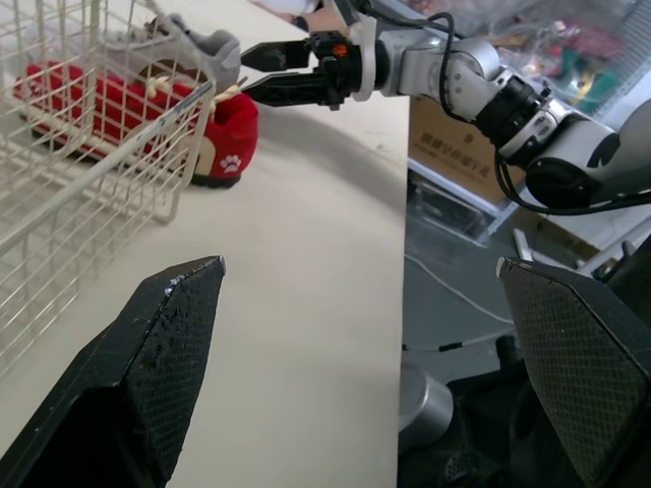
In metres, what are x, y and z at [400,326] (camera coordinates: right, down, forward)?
(0.055, 0.066, 0.306)

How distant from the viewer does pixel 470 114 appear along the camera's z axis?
38.9 cm

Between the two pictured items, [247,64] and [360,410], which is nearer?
[360,410]

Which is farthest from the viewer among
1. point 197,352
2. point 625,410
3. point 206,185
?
point 206,185

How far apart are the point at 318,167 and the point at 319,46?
4.33 inches

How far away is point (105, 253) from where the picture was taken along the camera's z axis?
241mm

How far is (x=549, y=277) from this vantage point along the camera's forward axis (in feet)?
0.265

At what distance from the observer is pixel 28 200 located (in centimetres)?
24.4

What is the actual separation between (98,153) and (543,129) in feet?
1.225

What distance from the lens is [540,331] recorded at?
8.4 cm

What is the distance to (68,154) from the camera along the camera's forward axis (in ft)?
0.864

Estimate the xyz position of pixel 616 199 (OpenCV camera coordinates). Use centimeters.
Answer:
(25.5, -3.6, 35.3)

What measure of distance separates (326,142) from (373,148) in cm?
7.0

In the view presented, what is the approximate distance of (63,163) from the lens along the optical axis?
0.269m

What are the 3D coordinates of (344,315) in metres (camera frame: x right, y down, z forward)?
(0.011, 0.054, 0.288)

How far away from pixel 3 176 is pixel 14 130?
0.117 ft

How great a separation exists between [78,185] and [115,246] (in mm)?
107

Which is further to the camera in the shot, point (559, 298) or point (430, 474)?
point (430, 474)

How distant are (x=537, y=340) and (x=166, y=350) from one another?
74 millimetres

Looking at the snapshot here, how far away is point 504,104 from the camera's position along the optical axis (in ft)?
1.215

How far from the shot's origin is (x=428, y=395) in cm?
39.2

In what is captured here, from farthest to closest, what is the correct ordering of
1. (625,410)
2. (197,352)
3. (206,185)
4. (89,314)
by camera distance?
(206,185), (89,314), (197,352), (625,410)
